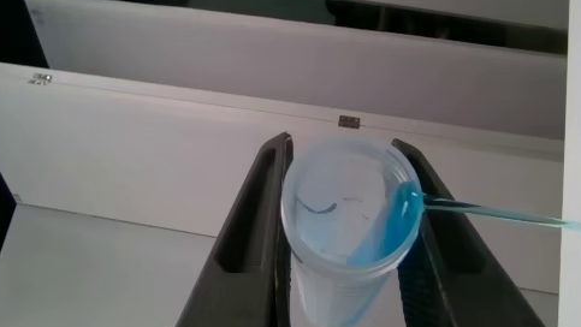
1. Tell me the distance between the camera and the surface at <126, 179>. [metres] Answer in a sentence.
The depth is 1.047 m.
2. Estimate how far from the lens the surface at <87, 188> is. [metres] Tell me briefly.
Depth: 1.110 m.
3. Estimate the distance from the camera to the surface at <343, 101>. [metres] Answer in a sentence.
I'd say 1.038 m.
